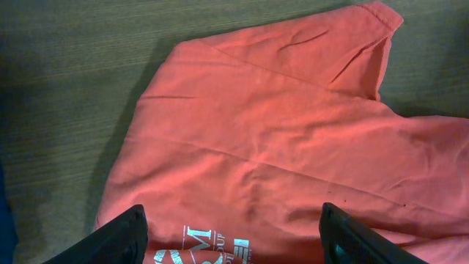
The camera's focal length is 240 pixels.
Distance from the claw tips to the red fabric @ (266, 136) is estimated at 16 cm.
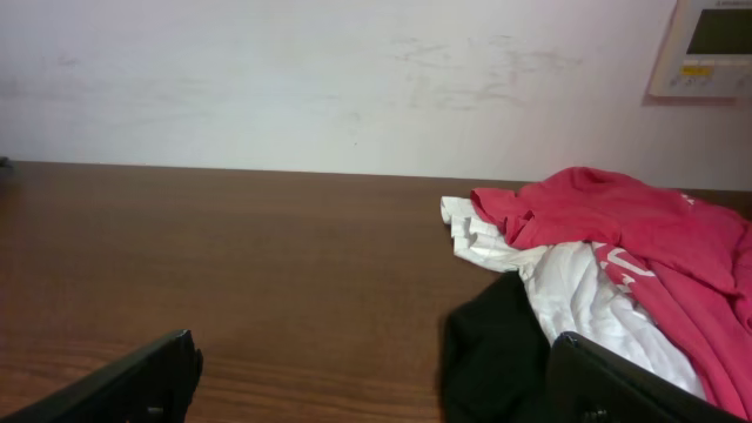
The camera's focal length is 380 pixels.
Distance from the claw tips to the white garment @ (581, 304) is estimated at 30 cm.
